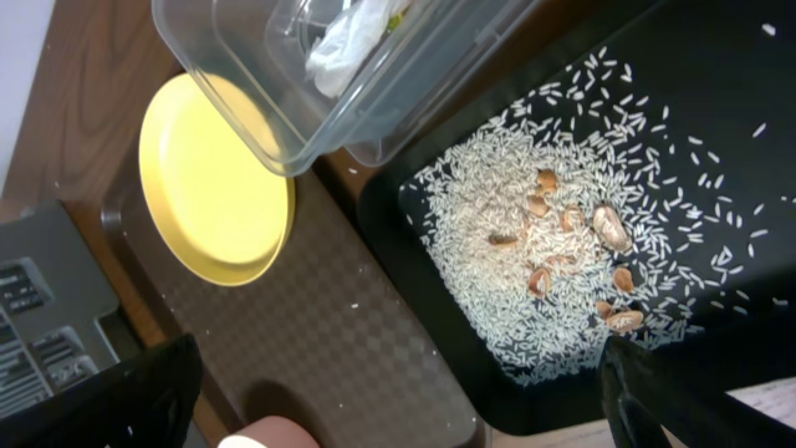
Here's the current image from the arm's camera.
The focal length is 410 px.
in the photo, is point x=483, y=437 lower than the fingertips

yes

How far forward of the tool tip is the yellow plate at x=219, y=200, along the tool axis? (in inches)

10.8

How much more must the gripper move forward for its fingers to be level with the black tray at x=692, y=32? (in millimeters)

144

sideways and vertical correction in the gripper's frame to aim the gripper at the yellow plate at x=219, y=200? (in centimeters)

16.4 to the left, 6.6 down

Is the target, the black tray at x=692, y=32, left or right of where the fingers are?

right

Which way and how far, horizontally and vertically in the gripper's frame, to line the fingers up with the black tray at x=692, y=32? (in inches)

5.7 to the right, 2.9 up

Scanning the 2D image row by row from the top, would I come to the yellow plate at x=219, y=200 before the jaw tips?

yes

